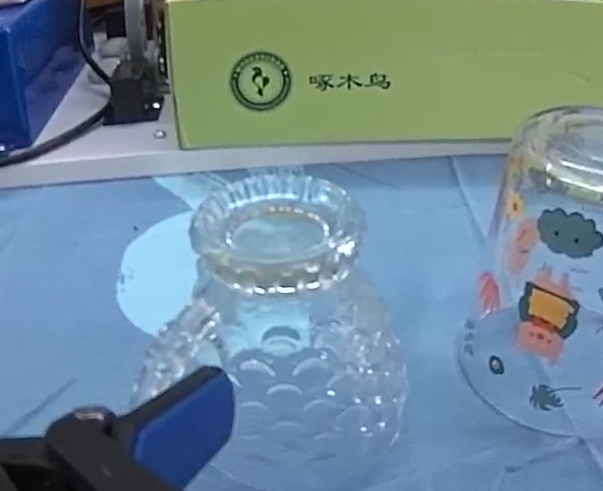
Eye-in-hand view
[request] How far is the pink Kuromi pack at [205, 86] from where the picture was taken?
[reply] This photo doesn't show any pink Kuromi pack.
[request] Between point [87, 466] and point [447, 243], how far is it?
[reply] around 265 mm
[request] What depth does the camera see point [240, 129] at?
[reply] around 384 mm
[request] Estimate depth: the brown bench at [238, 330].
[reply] I can't spot any brown bench.
